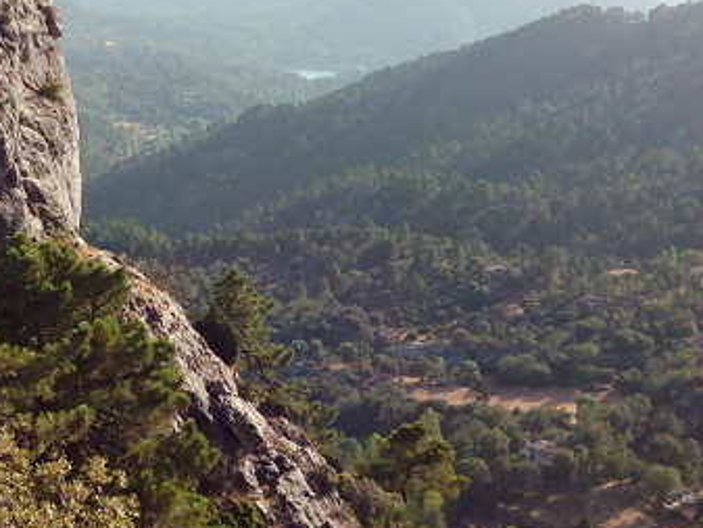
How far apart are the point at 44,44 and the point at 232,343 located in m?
22.7

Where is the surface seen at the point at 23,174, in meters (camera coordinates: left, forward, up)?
(18.29, 50.47, 4.95)

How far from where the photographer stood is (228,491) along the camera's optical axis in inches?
1789

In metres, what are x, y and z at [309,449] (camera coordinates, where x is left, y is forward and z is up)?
(2.85, 60.35, -12.29)

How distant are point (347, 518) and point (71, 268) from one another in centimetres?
2471

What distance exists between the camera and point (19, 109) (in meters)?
52.3

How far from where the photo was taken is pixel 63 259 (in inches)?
1492

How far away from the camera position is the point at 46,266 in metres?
37.0

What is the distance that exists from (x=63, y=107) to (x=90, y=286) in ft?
76.3

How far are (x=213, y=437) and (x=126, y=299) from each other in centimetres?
1061

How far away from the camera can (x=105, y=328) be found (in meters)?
34.5

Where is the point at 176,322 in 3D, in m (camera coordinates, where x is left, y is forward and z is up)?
(9.95, 51.35, -3.34)

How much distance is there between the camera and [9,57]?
171 ft

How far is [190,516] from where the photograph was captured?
33.4m

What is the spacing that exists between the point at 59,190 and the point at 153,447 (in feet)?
77.3

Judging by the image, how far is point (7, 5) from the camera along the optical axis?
173 ft

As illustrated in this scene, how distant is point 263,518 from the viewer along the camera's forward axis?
44285 mm
